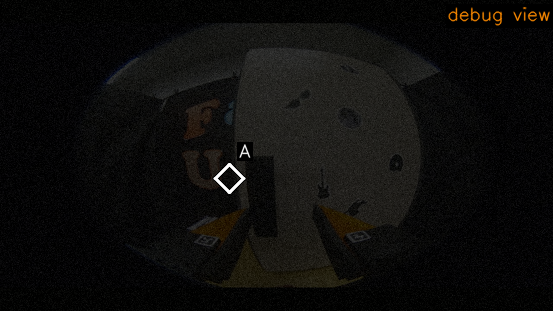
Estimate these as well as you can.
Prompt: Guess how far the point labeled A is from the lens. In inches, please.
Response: 26.2

